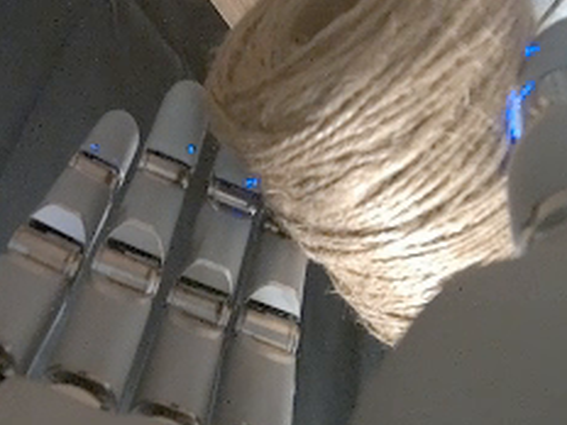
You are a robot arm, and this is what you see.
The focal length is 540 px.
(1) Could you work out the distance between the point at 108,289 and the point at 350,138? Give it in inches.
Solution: Close to 2.2 in.
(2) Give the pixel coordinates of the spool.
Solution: 384,103
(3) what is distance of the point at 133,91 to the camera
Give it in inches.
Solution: 20.5 in.
